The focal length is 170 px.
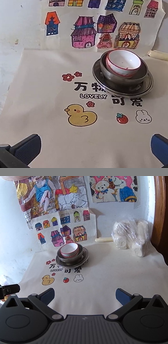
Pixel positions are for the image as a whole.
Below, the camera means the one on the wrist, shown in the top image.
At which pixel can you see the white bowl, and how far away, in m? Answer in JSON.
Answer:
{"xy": [123, 66], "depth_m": 0.425}

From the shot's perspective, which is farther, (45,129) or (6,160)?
(45,129)

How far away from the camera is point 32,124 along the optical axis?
0.348m

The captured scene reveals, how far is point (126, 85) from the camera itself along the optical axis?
0.407 metres

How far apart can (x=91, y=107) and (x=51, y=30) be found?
0.275 m

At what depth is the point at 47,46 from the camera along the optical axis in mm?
552

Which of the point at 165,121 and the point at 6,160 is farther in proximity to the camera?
the point at 165,121

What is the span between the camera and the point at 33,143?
12.3 cm

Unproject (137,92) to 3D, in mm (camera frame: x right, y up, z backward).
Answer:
(131, -20, -411)

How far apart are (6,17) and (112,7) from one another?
0.324m

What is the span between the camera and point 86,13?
0.484 meters

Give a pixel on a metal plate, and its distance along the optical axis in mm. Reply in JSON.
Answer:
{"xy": [142, 87], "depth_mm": 423}

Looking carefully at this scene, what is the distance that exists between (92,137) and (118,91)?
12.9 centimetres

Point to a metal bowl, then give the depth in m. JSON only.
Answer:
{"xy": [118, 78], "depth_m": 0.399}

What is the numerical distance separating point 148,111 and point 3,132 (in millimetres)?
338

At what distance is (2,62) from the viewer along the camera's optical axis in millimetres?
576

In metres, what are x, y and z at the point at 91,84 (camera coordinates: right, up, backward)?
(0.019, 0.000, -0.458)

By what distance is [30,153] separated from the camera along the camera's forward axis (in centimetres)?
11.8

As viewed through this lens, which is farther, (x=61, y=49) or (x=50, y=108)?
(x=61, y=49)

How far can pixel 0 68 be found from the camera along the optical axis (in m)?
0.592
